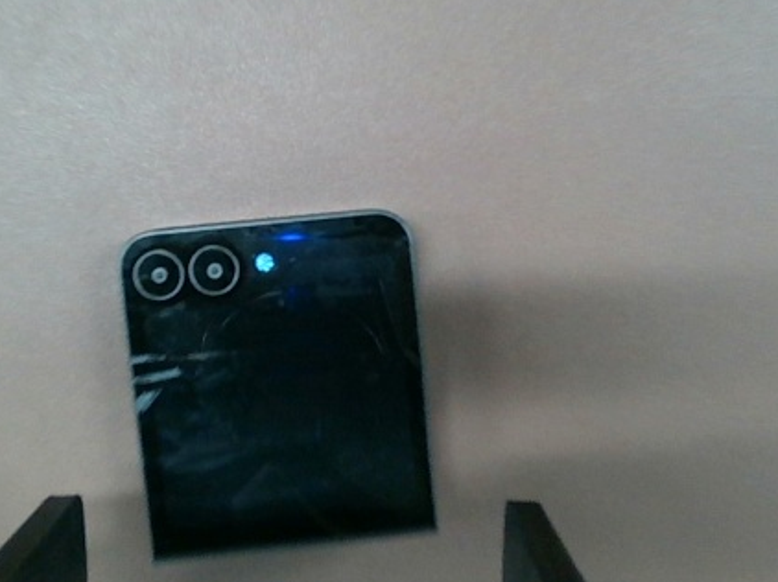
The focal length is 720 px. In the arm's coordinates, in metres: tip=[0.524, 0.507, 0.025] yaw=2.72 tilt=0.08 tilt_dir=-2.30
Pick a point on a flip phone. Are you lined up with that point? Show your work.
Flip phone: at (279, 385)
Spot straight below the gripper: (303, 483)
Offset right in the image ~ -0.005 m
Offset up in the image ~ 0.026 m
Image right, in the arm's axes = (cos(yaw), sin(yaw)) = (cos(2.72), sin(2.72)) = (-0.912, 0.409)
Image up, in the arm's axes = (-sin(yaw), cos(yaw)) = (-0.409, -0.912)
Move = offset right * image right + offset up * image up = -0.005 * (-0.912, 0.409) + 0.026 * (-0.409, -0.912) = (-0.006, -0.026) m
Target = tip + move = (0.524, 0.507) + (-0.006, -0.026) = (0.518, 0.481) m
Length of the move = sqrt((-0.006)**2 + (-0.026)**2) = 0.027 m
Lined up (within 0.02 m)? 0.027 >= 0.02, so no
